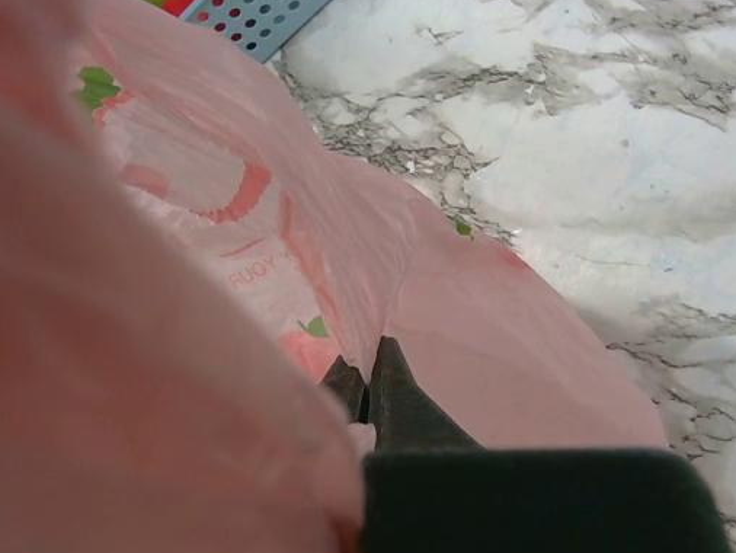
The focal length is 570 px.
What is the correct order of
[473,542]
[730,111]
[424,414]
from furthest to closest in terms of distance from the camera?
[730,111] > [424,414] > [473,542]

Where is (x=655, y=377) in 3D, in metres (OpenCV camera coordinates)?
(0.143, 0.050, 0.276)

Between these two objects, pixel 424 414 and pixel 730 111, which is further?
pixel 730 111

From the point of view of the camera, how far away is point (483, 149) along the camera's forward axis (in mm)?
342

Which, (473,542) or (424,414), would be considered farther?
(424,414)

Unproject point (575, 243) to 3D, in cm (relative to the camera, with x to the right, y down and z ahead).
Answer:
(11.3, -1.8, 30.6)

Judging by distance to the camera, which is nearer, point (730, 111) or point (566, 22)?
point (730, 111)

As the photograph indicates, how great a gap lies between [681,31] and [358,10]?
217 mm

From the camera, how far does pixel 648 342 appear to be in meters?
0.280

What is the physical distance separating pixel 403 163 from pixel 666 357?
0.194m

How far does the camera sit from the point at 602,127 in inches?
11.99

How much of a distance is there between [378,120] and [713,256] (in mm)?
221

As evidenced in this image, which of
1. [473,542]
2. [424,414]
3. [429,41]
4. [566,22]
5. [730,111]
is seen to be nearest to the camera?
[473,542]

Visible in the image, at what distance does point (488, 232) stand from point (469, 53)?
0.116 meters

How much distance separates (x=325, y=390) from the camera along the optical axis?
10.6cm

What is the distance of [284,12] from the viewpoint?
0.411 meters

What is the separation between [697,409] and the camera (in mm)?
265

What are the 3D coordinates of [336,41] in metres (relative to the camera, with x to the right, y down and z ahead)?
(-0.022, -0.170, 0.414)

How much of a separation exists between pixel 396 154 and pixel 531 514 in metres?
0.357

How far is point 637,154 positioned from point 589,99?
0.140 feet

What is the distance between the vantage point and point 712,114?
0.905ft

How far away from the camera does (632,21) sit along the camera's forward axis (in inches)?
11.91

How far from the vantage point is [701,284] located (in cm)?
27.0
